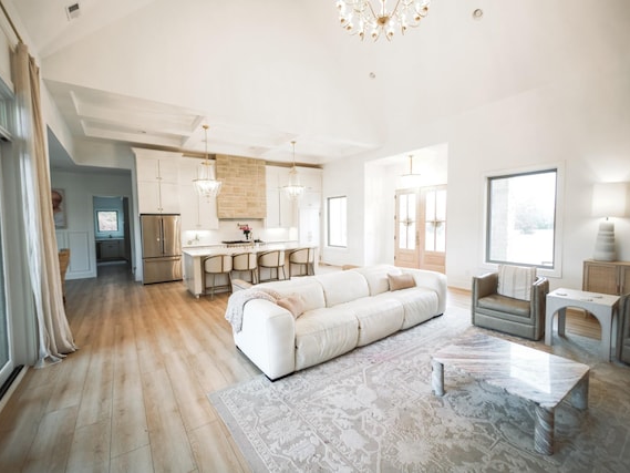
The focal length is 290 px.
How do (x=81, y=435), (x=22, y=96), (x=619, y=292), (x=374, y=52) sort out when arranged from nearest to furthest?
(x=81, y=435) → (x=22, y=96) → (x=619, y=292) → (x=374, y=52)

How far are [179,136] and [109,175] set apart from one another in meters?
3.25

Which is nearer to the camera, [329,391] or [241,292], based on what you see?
[329,391]

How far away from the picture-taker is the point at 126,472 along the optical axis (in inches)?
67.8

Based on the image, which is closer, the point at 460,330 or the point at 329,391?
the point at 329,391

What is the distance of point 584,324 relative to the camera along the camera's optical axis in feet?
12.4

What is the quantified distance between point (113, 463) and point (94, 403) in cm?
84

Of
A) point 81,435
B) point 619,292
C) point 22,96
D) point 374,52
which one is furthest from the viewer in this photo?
point 374,52

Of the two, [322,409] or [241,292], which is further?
[241,292]

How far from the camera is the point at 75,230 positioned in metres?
7.86

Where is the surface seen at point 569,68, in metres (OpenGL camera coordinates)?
(3.77, 2.49, -4.11)

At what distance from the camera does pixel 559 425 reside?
77.1 inches

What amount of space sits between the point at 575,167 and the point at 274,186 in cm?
693

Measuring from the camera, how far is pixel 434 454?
5.82ft

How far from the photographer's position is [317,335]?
2.84 metres

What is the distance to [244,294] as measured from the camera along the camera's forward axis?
10.3ft

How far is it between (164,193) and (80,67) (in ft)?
11.3

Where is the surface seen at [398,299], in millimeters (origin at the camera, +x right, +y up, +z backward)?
(1090, -825, -3696)

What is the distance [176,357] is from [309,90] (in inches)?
207

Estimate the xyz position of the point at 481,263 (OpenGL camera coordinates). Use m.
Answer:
(3.27, -0.52, -5.51)

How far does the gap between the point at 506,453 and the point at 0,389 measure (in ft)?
12.9

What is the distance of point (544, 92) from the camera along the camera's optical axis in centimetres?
446

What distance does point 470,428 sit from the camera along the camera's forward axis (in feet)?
6.50
